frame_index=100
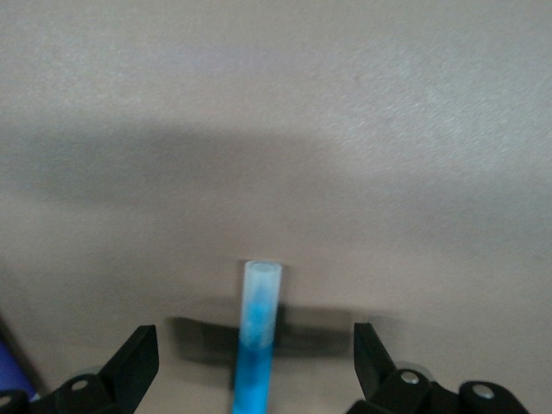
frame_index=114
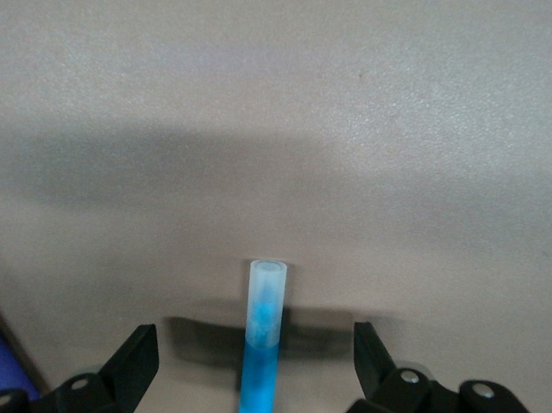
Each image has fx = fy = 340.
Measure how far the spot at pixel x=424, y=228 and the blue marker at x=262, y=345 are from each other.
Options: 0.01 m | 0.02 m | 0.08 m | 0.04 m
0.08 m
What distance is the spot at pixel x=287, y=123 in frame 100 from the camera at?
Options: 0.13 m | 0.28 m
0.13 m
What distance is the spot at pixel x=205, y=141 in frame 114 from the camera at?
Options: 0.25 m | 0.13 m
0.13 m
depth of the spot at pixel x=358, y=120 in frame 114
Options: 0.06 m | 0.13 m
0.13 m
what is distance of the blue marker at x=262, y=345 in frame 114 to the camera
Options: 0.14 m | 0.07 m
0.14 m
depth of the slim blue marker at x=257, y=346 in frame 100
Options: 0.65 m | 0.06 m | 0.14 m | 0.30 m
0.14 m
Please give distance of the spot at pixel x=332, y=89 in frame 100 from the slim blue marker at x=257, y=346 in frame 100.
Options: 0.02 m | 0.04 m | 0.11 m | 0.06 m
0.11 m
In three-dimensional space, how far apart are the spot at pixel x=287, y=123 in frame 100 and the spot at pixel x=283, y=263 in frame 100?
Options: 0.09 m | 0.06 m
0.06 m
